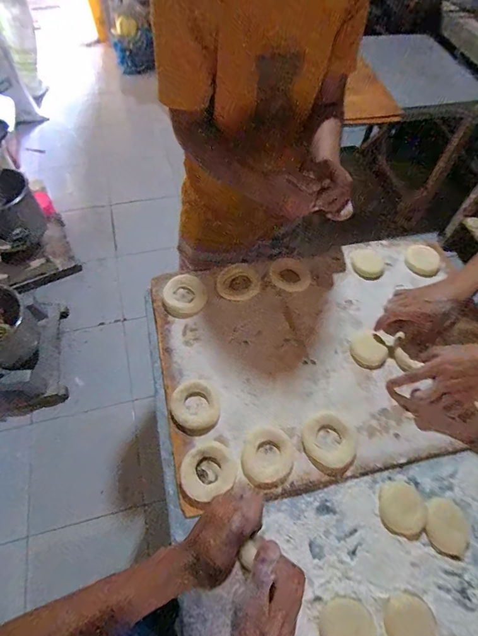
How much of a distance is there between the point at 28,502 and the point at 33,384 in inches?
17.64

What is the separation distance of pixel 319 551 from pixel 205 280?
472 millimetres

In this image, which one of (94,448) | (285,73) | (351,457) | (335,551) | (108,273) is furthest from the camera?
(108,273)

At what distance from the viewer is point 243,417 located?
55.3 centimetres

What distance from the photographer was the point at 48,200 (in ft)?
6.147

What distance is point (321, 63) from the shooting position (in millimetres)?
733

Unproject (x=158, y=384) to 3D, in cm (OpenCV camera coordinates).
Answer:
(-13.6, 11.2, 59.4)

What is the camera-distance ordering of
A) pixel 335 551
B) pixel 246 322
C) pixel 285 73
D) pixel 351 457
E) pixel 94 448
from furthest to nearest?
1. pixel 94 448
2. pixel 285 73
3. pixel 246 322
4. pixel 351 457
5. pixel 335 551

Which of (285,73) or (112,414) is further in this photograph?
(112,414)

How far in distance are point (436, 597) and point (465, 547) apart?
0.261 ft

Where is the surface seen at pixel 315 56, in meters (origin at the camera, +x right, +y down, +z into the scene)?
(0.159, -0.541, 0.729)

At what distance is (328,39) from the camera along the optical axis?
27.79 inches

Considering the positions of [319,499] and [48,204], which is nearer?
[319,499]

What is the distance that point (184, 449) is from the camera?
526 millimetres

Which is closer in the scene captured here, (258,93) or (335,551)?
(335,551)

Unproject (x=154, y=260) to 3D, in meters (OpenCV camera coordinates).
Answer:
(-0.449, -0.306, 1.864)

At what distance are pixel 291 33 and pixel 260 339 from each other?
0.618m

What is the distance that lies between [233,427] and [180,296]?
0.853 ft

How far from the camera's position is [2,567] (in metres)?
1.243

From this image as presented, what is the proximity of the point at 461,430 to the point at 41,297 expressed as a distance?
5.634ft

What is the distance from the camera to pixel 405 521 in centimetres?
49.0

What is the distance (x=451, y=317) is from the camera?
1.917 feet

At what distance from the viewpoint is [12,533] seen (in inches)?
51.10
